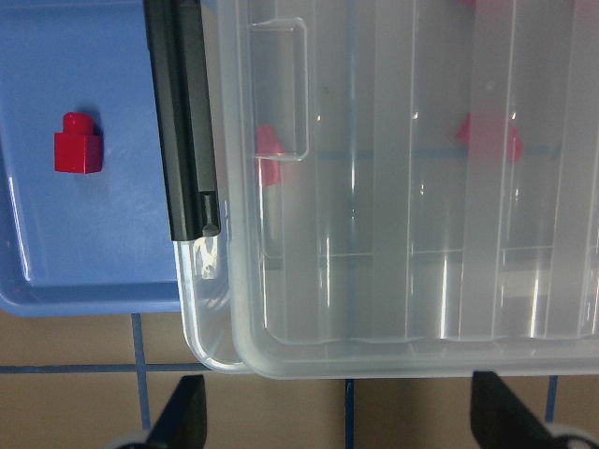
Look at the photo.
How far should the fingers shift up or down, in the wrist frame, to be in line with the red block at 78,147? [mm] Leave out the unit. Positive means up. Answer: +103
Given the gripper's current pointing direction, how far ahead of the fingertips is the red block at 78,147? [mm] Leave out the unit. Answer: 264
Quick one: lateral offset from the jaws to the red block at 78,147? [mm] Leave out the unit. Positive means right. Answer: -228
